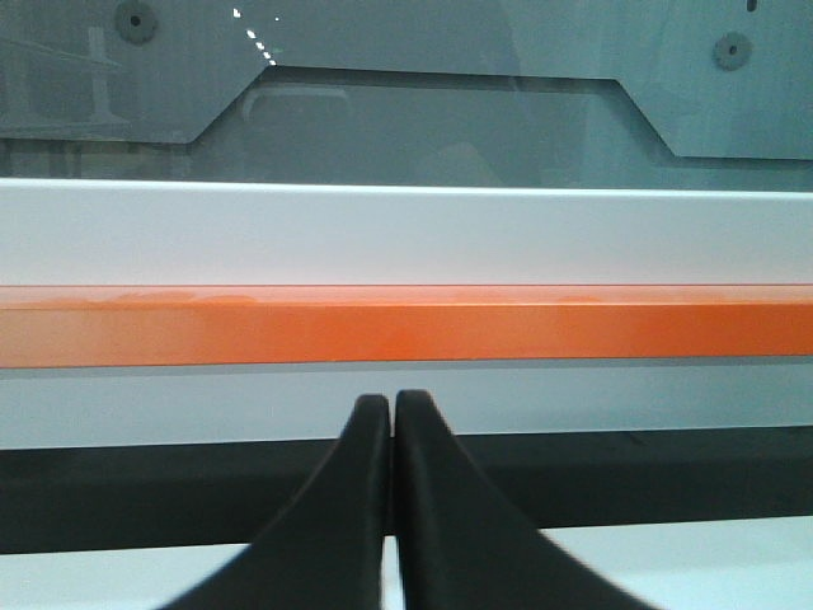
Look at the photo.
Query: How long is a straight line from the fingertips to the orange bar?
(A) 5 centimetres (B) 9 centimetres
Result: B
